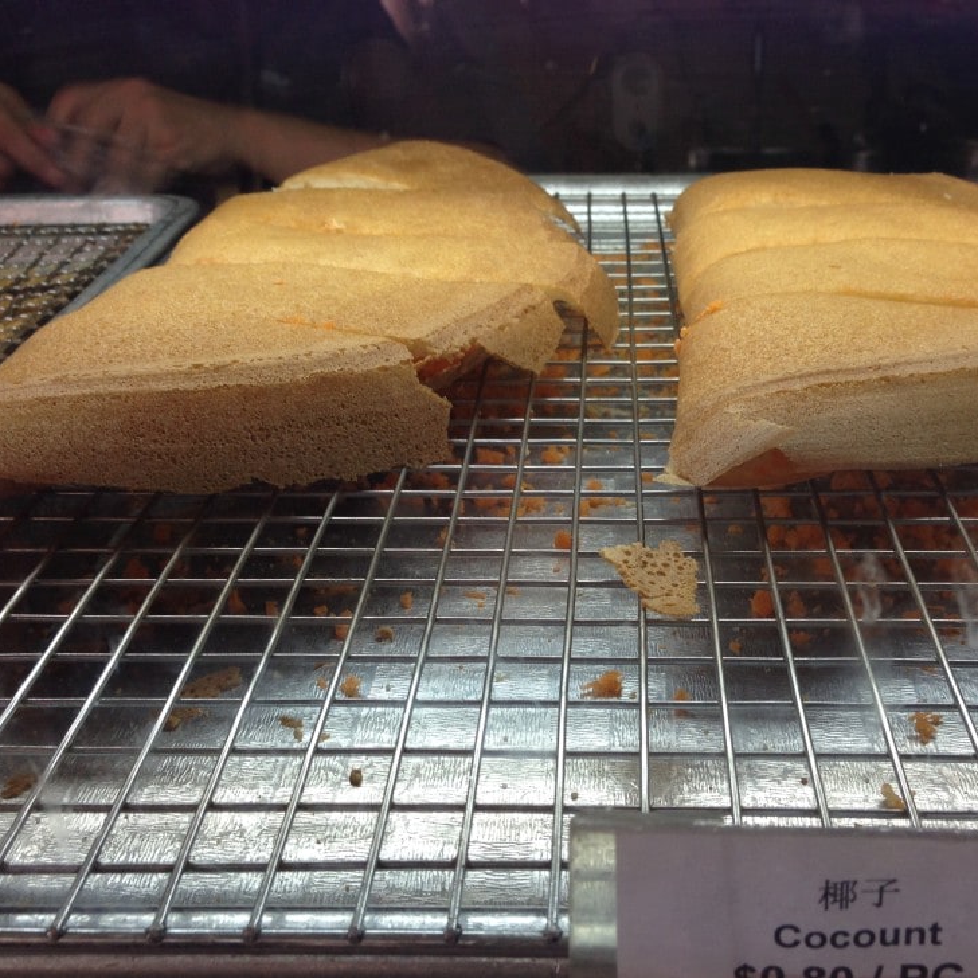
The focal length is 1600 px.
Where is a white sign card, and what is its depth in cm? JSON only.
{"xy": [892, 916], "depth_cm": 25.4}
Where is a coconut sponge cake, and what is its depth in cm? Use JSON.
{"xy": [881, 327], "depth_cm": 38.2}
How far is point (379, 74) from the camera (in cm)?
49.2
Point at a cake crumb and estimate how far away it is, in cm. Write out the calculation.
Location: (656, 575)
Edges: (610, 547), (699, 610)
Span in pixels = sqrt((699 - 610)**2 + (610 - 547)**2) = 109 px
Real span ~ 2.4 cm
Depth = focal length * real span / span in pixels = 1600 * 2.4 / 109 = 35.2 cm
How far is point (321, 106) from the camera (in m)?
0.498
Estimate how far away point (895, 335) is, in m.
0.377
